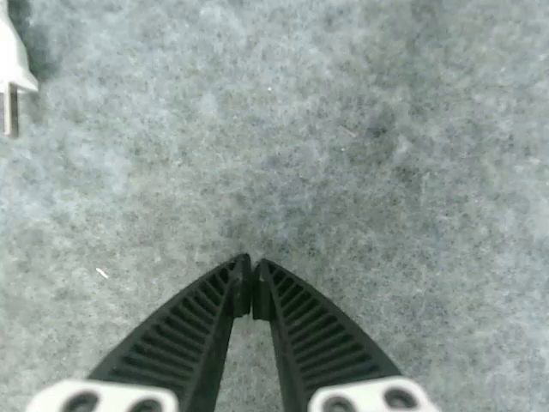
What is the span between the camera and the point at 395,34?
12.4 cm

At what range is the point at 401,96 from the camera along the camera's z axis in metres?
0.125

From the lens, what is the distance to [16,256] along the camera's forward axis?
0.414ft

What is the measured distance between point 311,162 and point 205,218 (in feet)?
0.128

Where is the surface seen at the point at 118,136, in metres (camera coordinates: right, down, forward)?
(-0.048, -0.021, 0.124)

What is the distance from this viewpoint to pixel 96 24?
0.400 feet

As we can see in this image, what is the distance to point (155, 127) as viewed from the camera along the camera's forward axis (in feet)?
0.408

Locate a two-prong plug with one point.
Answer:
(9, 61)

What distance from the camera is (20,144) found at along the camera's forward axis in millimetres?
124

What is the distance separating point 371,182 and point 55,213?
102 mm

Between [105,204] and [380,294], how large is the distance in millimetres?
94

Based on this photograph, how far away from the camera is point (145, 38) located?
123 millimetres

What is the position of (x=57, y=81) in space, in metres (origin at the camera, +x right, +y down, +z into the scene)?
(-0.067, -0.038, 0.123)

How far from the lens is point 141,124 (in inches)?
4.89
